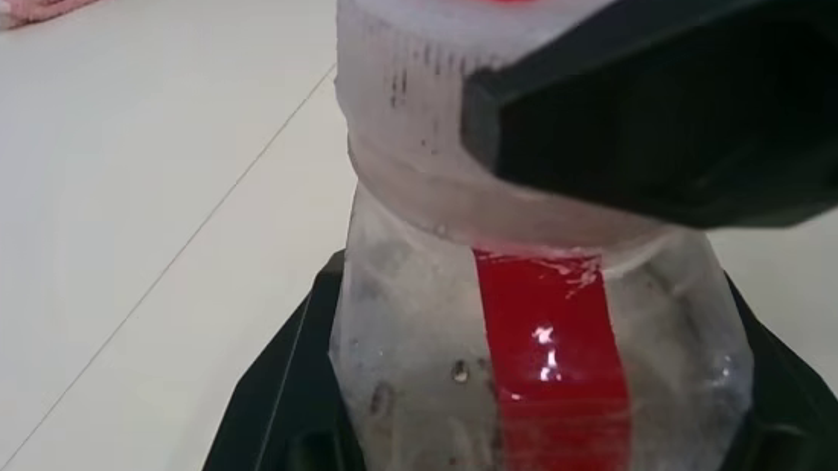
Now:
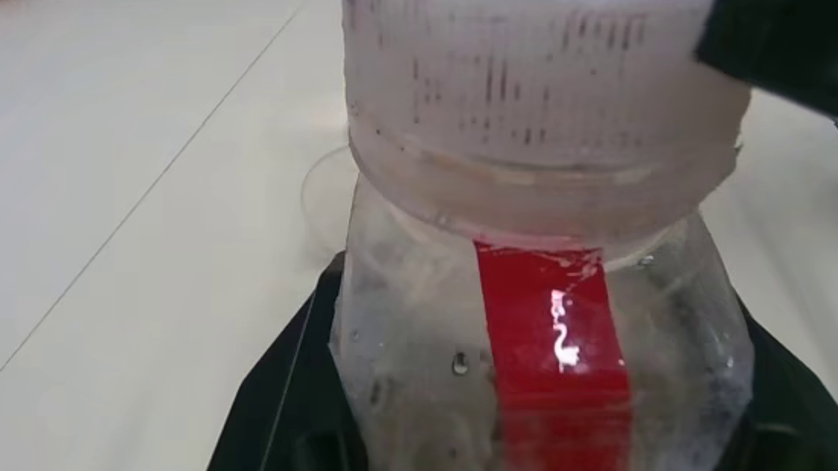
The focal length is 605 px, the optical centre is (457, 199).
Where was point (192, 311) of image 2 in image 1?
[286, 304]
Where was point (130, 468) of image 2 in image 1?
hidden
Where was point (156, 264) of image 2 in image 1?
[251, 254]
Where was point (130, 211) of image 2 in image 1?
[227, 200]
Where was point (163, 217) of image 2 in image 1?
[259, 207]
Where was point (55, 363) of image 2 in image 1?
[157, 347]
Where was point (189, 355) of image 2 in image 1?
hidden
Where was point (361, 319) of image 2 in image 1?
on the gripper
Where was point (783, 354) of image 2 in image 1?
on the gripper
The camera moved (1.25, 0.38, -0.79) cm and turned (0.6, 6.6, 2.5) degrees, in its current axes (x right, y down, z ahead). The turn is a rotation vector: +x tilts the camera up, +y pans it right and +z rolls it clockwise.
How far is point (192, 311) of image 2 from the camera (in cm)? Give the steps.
Match in image 1: (286, 304)
Lens distortion: small
Corrected for the turn = (286, 304) rotated by (-0.6, -6.6, -2.5) degrees = (213, 324)
Parallax in x = 213 - 192 = 21 px
Pixels from centre = 213 - 457 = -244 px
Depth = (focal length * move right - pixels from centre * move ahead) / parallax = (605 * 1.25 - (-244) * (-0.79)) / 21 = (756.25 - 192.76) / 21 = 563.49 / 21 = 26.8 cm
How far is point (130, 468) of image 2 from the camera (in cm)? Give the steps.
Match in image 1: hidden, so can't triangulate
Depth ~ 20.6 cm
